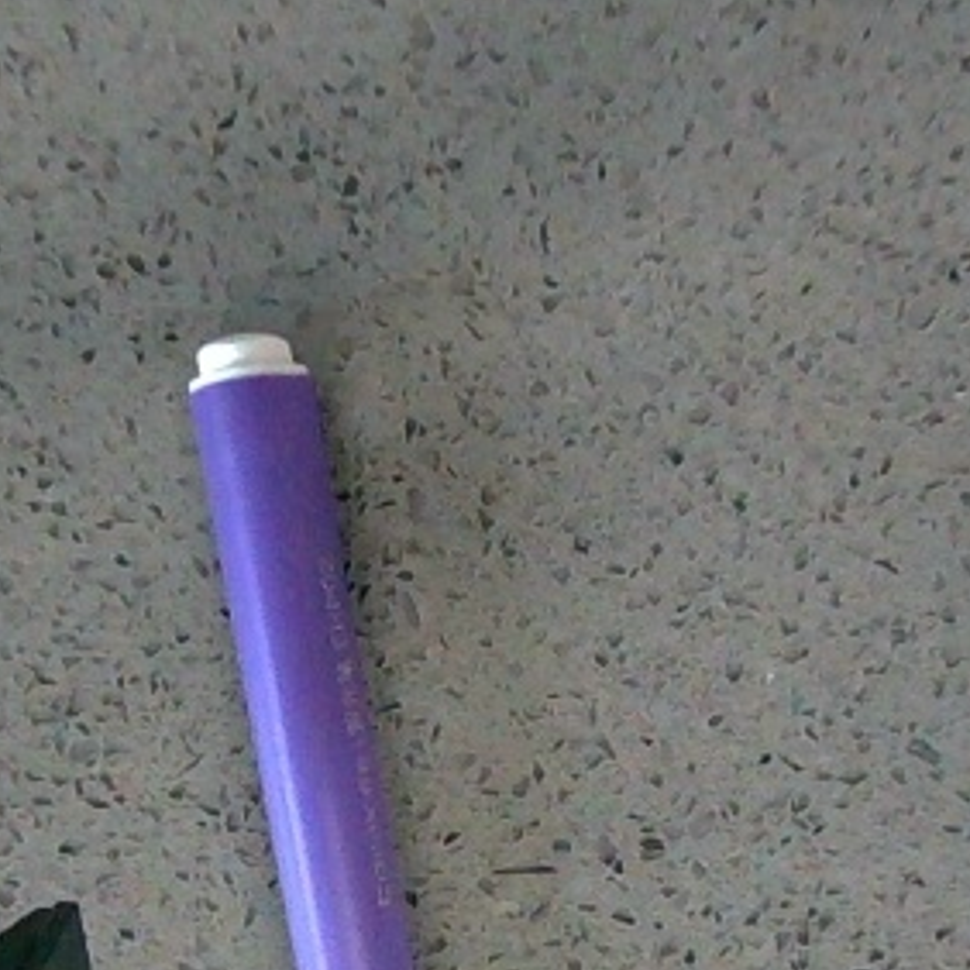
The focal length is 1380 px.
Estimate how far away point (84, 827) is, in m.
0.184
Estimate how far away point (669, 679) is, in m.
0.181
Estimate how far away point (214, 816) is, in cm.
18.4
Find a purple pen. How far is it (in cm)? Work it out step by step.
Location: (314, 792)
Edges: (275, 849), (390, 827)
Size in pixels = sqrt((390 - 275)^2 + (849 - 827)^2) = 117 px
Actual size: about 1.5 cm
Distance = focal length * actual size / size in pixels = 1380 * 1.5 / 117 = 17.7 cm
